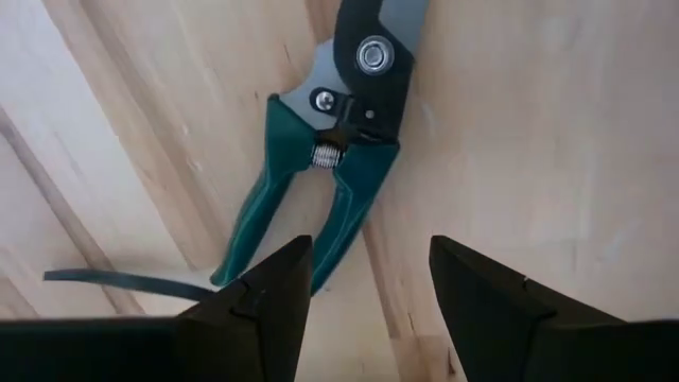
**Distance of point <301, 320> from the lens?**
I'd estimate 0.092 m.

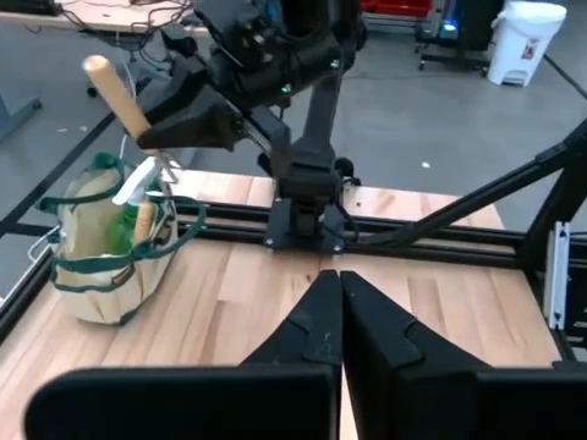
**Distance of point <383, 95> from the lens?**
I'd estimate 3.139 m.

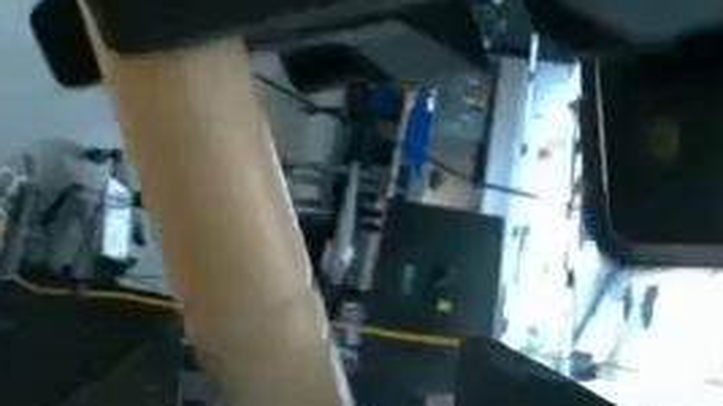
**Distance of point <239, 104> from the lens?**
I'd estimate 0.099 m.

